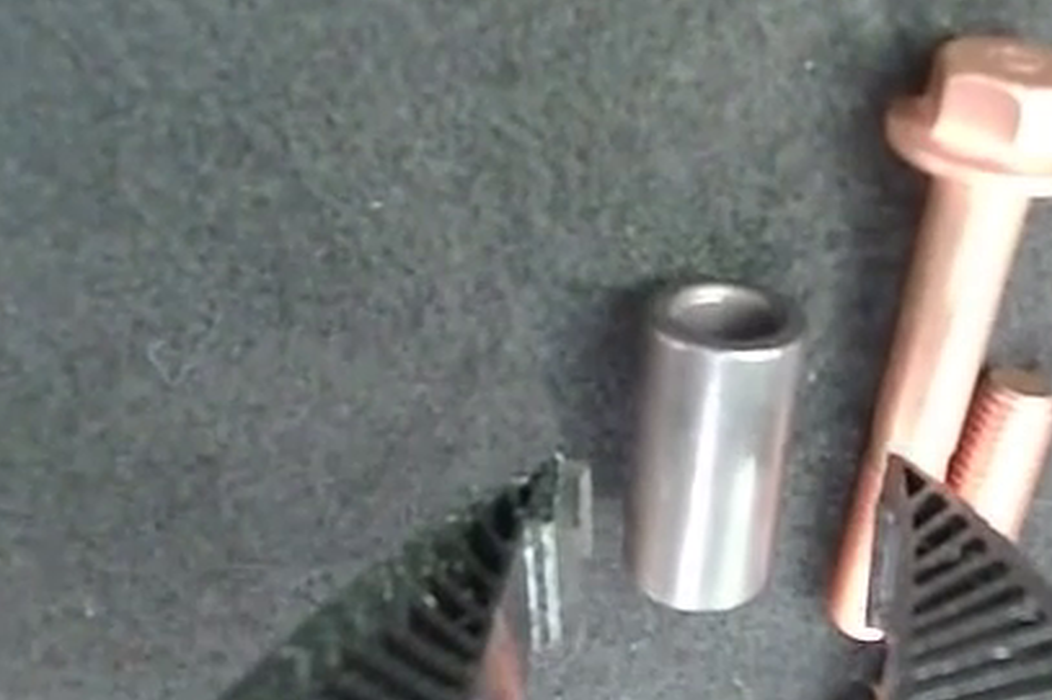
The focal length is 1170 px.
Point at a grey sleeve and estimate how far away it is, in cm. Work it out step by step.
Location: (712, 442)
Opposite edges: (688, 609), (733, 282)
Size in pixels = √((733 - 688)² + (609 - 282)²) = 330 px
Physical size ≈ 4.0 cm
Distance from the camera = focal length · physical size / size in pixels = 1170 · 4.0 / 330 = 14.2 cm
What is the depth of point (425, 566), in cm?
11.1
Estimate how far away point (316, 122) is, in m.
0.14
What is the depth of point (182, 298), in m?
0.15
